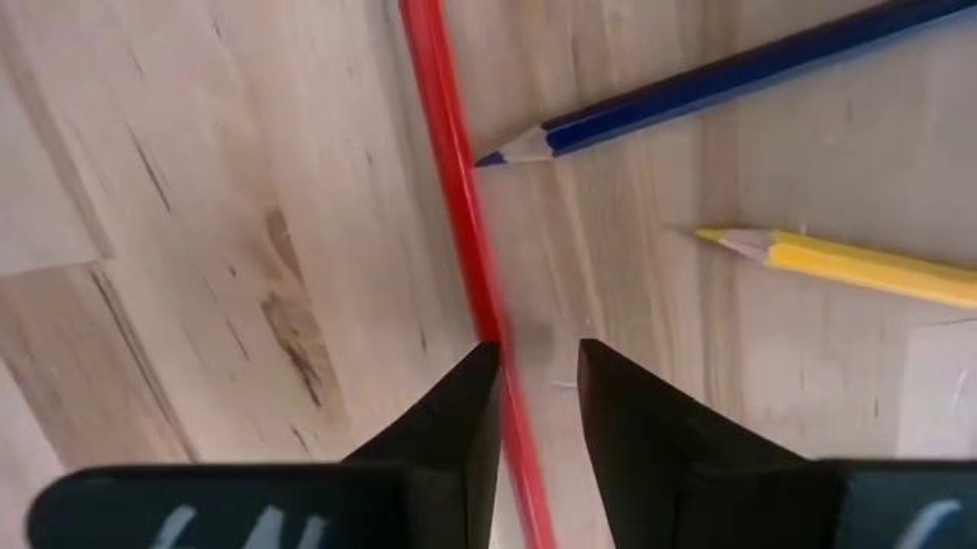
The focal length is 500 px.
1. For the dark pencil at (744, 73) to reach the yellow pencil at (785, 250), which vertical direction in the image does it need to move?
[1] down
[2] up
1
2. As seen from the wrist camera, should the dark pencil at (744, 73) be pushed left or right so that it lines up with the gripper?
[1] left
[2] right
1
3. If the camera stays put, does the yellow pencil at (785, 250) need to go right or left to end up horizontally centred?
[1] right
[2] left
2
